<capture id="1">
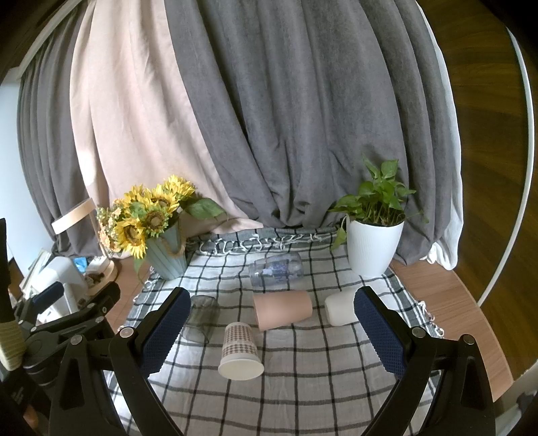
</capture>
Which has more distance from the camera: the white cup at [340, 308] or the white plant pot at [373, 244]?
the white plant pot

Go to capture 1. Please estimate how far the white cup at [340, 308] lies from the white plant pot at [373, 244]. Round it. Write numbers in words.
six inches

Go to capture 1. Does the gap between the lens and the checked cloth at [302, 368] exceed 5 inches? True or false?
true

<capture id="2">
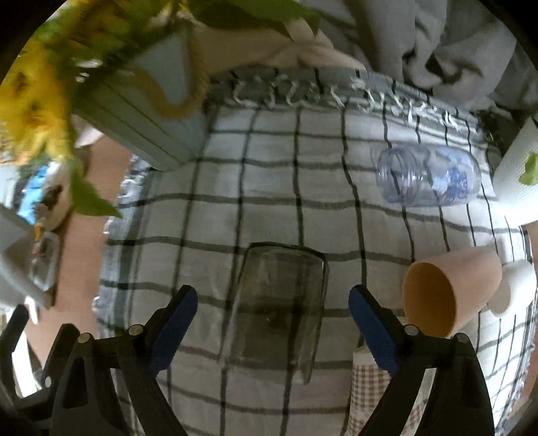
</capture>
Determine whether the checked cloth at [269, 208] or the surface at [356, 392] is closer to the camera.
the surface at [356, 392]

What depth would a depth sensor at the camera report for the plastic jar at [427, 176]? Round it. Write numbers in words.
six inches

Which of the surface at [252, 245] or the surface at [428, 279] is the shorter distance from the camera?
the surface at [428, 279]

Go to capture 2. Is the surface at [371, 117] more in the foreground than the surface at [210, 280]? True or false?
false

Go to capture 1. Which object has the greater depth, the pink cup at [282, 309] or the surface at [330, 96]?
the surface at [330, 96]

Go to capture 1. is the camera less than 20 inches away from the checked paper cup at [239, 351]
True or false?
true

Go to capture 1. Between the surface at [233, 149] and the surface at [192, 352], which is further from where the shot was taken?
the surface at [233, 149]

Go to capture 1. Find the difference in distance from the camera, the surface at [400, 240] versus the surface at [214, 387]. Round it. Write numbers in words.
nine inches

